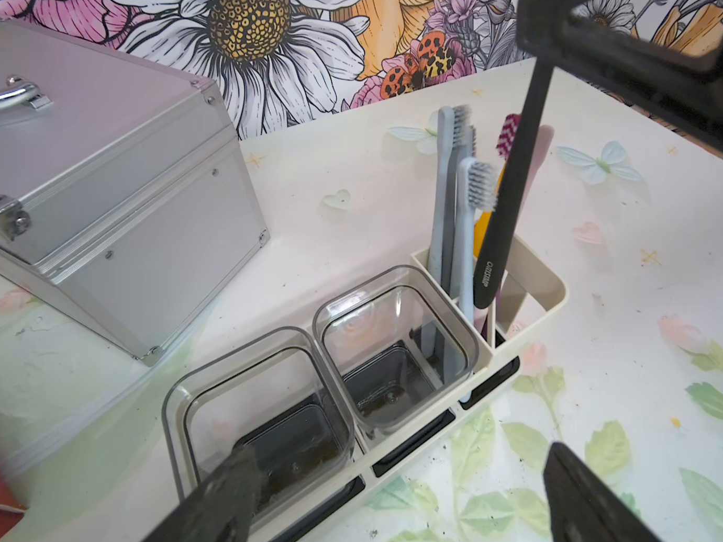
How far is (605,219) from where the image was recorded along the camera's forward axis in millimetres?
393

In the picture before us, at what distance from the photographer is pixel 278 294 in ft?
1.175

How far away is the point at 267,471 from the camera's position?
20.2cm

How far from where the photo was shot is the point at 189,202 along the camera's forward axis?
0.294 metres

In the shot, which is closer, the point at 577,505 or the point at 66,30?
the point at 577,505

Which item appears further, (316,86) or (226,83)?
(316,86)

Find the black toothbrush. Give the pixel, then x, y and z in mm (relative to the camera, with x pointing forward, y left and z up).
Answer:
(504, 192), at (150, -64, 33)

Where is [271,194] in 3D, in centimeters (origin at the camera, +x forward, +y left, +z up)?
(44.7, 10.6, 8.7)

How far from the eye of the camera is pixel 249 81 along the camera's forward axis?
0.490m

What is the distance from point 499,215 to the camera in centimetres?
15.7

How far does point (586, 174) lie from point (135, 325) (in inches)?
20.62

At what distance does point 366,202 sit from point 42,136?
10.94 inches

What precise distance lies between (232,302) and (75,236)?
0.141 m

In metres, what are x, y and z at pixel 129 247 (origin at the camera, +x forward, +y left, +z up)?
(0.265, 0.157, 0.015)

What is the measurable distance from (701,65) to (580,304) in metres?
0.280

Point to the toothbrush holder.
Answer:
(554, 284)

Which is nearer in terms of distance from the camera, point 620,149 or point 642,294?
point 642,294

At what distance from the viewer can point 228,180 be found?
31.9 centimetres

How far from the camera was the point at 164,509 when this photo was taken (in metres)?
0.258
